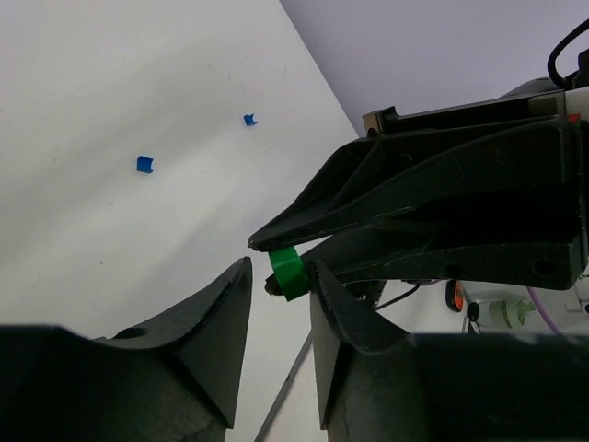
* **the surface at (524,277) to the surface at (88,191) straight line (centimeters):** 38.0
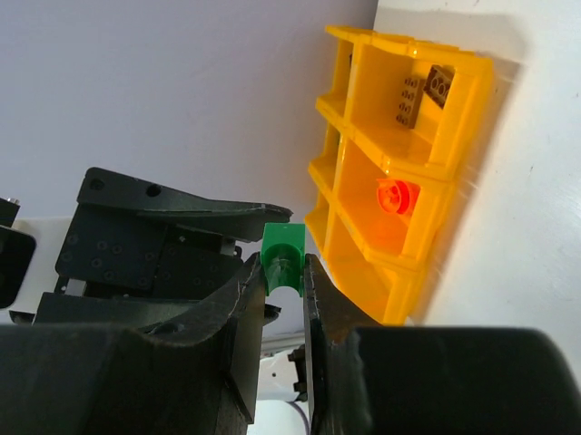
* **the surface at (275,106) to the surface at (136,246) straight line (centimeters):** 49.5
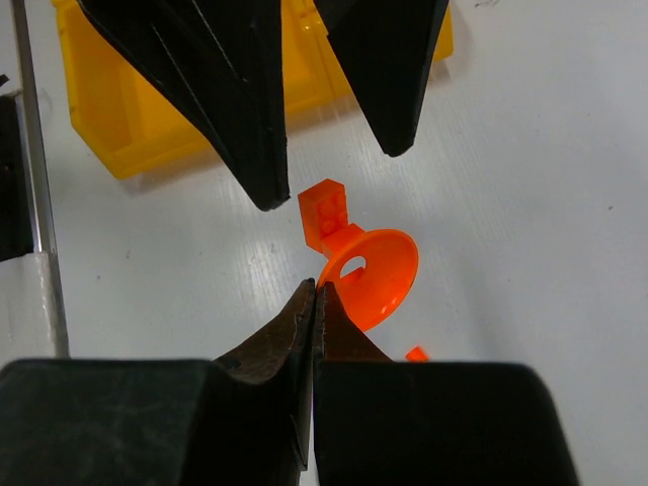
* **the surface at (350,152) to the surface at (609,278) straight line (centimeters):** 26.2
